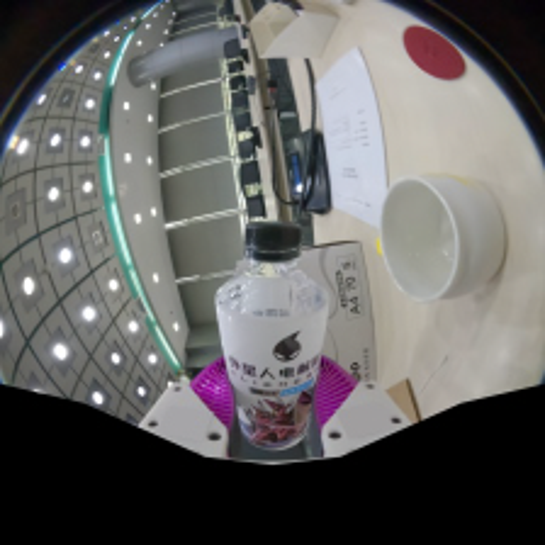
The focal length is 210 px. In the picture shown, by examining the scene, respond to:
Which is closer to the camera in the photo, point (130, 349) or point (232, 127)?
point (130, 349)

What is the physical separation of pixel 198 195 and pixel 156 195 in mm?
1044

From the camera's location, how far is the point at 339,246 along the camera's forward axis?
0.348 m

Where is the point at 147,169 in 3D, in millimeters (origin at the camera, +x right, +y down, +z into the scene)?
(-2833, -2288, 3712)

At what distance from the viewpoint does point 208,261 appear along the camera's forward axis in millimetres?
5011

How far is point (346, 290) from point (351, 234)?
0.114 metres

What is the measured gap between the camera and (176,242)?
4.835 meters

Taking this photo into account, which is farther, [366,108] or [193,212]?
[193,212]

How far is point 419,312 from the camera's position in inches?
8.39

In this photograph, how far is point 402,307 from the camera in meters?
0.250

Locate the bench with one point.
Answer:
(461,127)

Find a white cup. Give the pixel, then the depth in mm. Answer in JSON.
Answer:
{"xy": [431, 234], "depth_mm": 138}

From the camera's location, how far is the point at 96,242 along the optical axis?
6.756ft

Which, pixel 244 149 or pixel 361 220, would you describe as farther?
pixel 244 149

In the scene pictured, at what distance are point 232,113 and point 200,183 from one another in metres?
2.017

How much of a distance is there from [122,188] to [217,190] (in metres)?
2.377

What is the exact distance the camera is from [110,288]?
7.510 feet

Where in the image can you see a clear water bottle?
(271, 341)

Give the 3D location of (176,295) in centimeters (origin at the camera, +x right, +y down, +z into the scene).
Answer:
(-237.9, 59.2, 479.4)

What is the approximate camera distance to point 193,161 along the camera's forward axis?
447.9 centimetres
